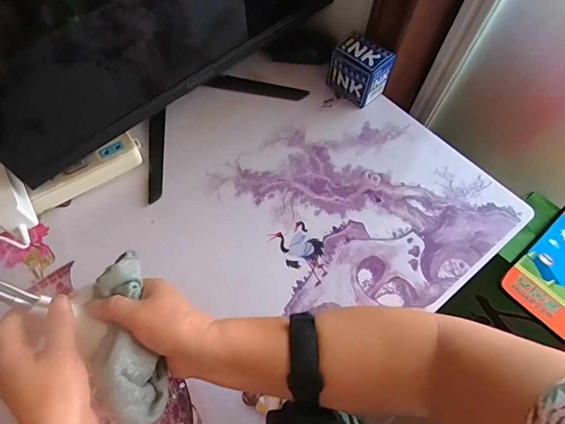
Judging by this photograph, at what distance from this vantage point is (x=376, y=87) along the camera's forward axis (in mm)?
558

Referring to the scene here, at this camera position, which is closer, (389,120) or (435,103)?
(389,120)

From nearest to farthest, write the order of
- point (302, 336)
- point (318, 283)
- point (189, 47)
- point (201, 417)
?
point (302, 336)
point (201, 417)
point (318, 283)
point (189, 47)

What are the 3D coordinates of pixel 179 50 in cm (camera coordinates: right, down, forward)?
(-18.2, -28.3, 66.0)

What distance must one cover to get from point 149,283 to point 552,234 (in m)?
0.551

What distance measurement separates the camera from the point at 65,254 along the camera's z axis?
18.45 inches

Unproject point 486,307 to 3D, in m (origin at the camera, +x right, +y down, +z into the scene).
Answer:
(0.328, 0.155, 0.653)

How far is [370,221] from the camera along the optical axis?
0.501 meters

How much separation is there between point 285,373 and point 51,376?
17.4cm

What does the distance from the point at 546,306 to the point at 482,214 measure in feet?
0.493

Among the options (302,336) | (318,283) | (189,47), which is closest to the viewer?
(302,336)

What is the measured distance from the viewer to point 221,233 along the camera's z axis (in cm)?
48.8

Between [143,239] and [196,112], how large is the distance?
0.690ft

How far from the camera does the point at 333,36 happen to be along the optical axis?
0.594 m

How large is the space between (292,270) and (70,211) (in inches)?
12.05

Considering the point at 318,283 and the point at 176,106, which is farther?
the point at 176,106

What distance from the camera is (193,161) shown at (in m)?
0.536

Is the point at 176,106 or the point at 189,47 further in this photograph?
the point at 189,47

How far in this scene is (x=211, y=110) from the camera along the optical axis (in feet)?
1.881

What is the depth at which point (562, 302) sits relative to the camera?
532 millimetres

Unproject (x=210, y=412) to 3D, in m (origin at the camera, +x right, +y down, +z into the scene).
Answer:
(-0.075, 0.208, 0.393)

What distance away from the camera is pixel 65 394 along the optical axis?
25.8 cm

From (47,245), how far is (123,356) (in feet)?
0.846
